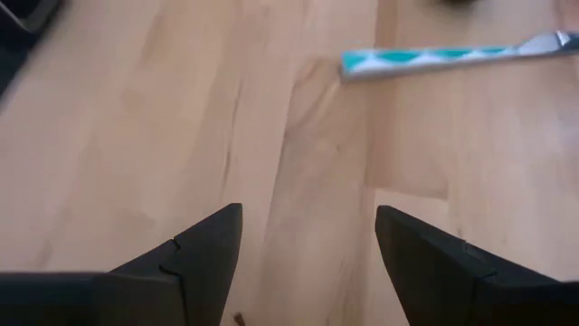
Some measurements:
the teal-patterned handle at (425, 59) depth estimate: 176 mm
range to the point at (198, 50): 175 mm
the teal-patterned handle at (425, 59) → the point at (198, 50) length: 137 mm
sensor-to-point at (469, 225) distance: 151 mm
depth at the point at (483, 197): 157 mm
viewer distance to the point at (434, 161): 162 mm
